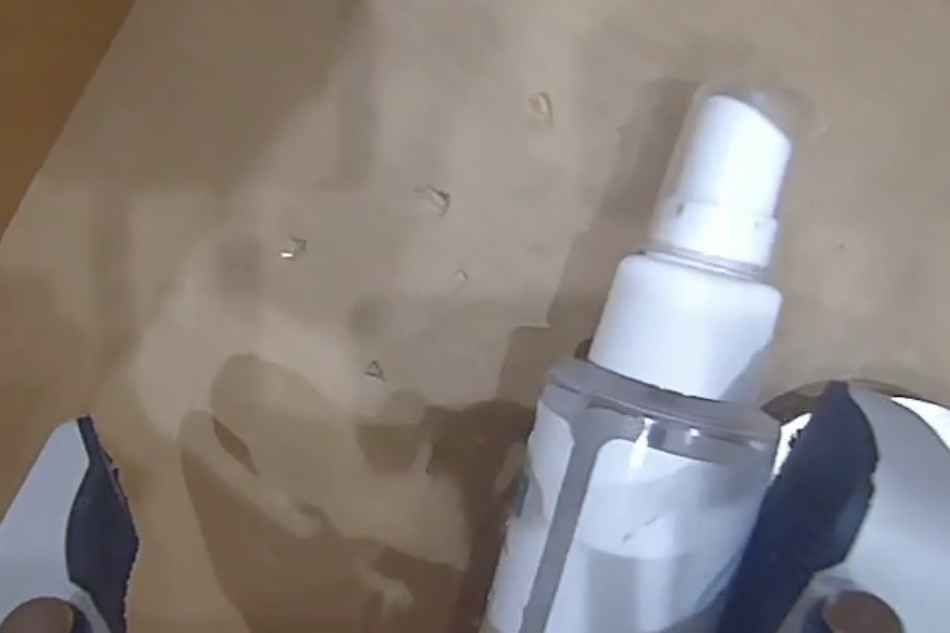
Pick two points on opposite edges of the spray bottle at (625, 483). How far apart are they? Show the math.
Real span: about 3.5 cm
Opposite edges: (526, 458), (753, 517)
Span in pixels = sqrt((753 - 526)^2 + (517 - 458)^2) = 235 px
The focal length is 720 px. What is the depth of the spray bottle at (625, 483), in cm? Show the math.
Depth = focal length * real span / span in pixels = 720 * 3.5 / 235 = 10.7 cm
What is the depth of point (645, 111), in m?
0.13
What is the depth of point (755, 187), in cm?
10.2
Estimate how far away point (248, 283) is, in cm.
14.1
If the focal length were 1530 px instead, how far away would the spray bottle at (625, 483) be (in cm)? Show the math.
Depth = focal length * real span / span in pixels = 1530 * 3.5 / 235 = 22.8 cm
